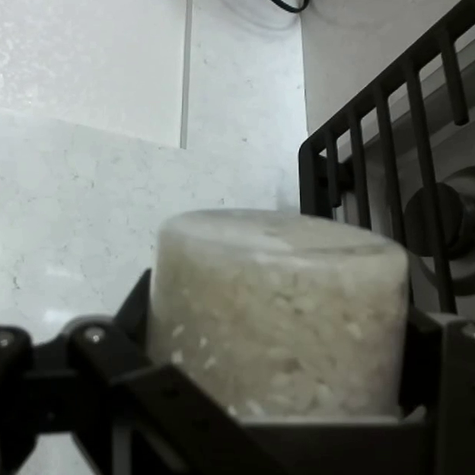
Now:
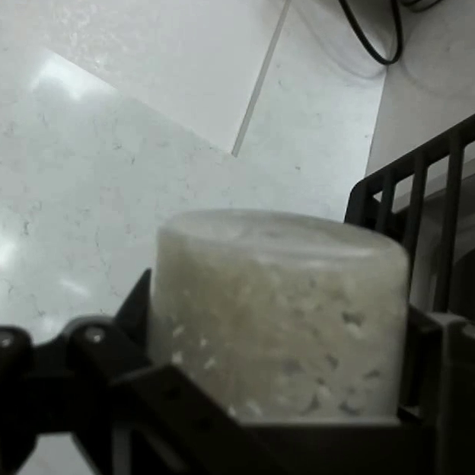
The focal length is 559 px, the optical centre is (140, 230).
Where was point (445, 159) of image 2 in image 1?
[373, 110]
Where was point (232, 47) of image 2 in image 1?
[151, 39]
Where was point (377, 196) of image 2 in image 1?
[322, 153]
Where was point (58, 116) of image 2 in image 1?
[10, 165]
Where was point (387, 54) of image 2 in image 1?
[297, 1]
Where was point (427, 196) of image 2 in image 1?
[365, 143]
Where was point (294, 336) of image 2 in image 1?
moved
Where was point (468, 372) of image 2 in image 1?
on the gripper
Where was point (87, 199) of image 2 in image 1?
[61, 236]
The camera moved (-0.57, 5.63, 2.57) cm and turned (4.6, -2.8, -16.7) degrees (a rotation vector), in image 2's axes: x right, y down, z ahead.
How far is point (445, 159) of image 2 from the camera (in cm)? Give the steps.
In image 1: (373, 110)
Lens distortion: small
Without the rotation = (373, 110) rotated by (-4.6, 2.8, 16.7) degrees = (422, 230)
Shift in y = 230 − 159 = 71 px
Pixels from centre = 230 − 230 = 0 px
Depth = (focal length × move down − pixels from centre × move ahead) ÷ shift = (559 × 5.63 − 0 × 2.57) ÷ 71 = (3147.17 − 0) ÷ 71 = 3147.17 ÷ 71 = 44.3 cm
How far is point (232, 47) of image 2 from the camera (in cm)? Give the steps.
In image 1: (151, 39)
Lens distortion: small
Without the rotation = (151, 39) rotated by (-4.6, 2.8, 16.7) degrees = (224, 101)
Shift in y = 101 − 47 = 54 px
Pixels from centre = 101 − 230 = -129 px
Depth = (focal length × move down − pixels from centre × move ahead) ÷ shift = (559 × 5.63 − (-129) × 2.57) ÷ 54 = (3147.17 − (-331.53)) ÷ 54 = 3478.7 ÷ 54 = 64.4 cm
